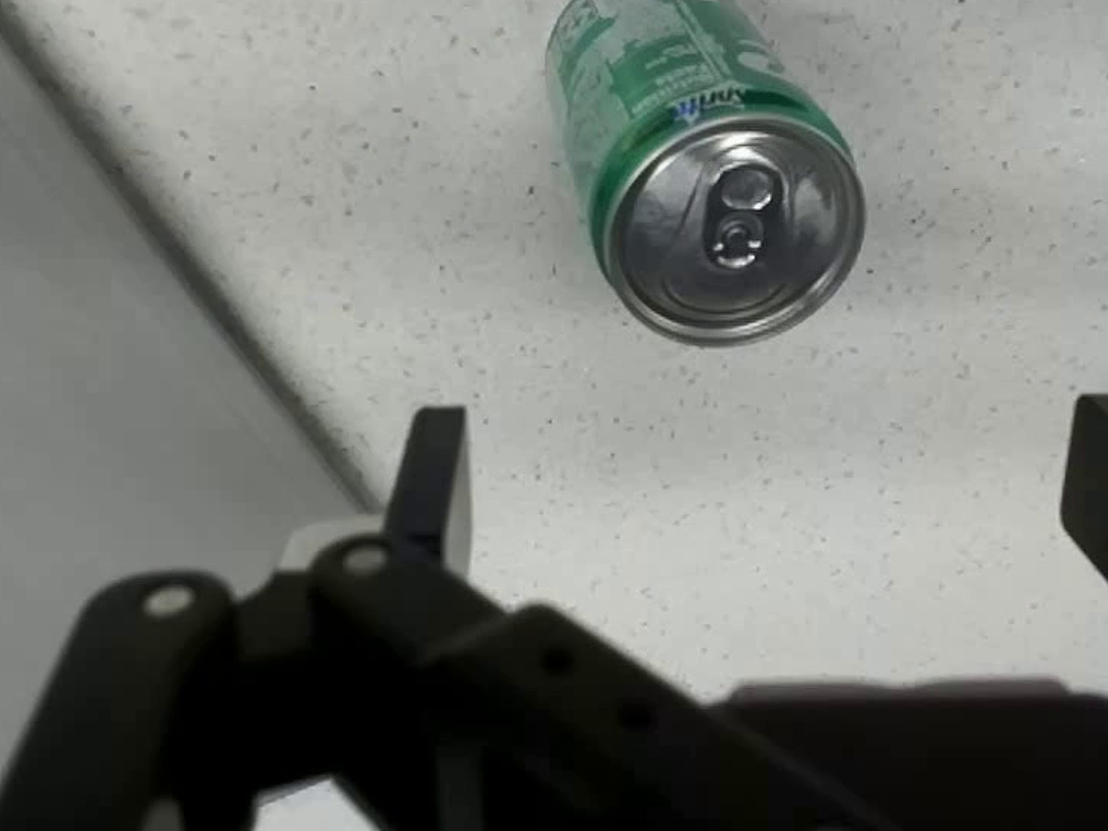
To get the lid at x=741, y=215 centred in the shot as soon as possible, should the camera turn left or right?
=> Right.
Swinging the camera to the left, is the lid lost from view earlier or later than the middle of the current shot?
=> Earlier.
